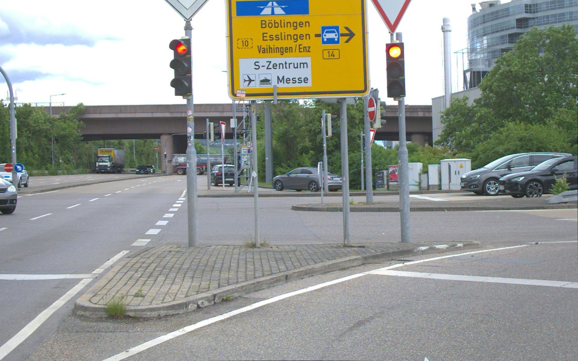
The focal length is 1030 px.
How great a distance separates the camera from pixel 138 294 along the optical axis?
10650 millimetres

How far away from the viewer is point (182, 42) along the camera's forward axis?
16130 mm

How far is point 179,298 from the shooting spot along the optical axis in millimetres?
10319

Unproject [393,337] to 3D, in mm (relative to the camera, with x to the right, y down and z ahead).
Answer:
(920, 1381, 8917)

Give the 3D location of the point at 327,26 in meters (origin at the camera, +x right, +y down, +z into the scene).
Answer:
(0.65, -2.36, 16.30)

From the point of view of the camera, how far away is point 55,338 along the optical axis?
8785 millimetres

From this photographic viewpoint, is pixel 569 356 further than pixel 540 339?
No

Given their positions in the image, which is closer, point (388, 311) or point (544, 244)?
point (388, 311)

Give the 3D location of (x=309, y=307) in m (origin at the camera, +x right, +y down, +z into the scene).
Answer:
(0.23, 1.33, 10.56)

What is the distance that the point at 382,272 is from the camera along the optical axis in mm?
13513

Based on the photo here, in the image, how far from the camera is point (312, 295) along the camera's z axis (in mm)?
11381

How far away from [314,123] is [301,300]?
2185 inches

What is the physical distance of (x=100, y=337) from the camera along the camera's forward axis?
882 centimetres

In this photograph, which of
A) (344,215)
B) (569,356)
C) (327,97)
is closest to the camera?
(569,356)

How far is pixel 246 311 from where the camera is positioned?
10338mm

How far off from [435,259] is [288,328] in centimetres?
636

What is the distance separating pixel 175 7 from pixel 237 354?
9.18m

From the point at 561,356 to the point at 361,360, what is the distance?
1.58 meters

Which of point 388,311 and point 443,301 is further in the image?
point 443,301

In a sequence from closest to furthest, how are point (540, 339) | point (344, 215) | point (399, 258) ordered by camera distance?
point (540, 339)
point (399, 258)
point (344, 215)

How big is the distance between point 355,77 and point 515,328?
7.64 metres

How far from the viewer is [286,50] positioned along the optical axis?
16.3 m

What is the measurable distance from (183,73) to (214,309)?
6.59m
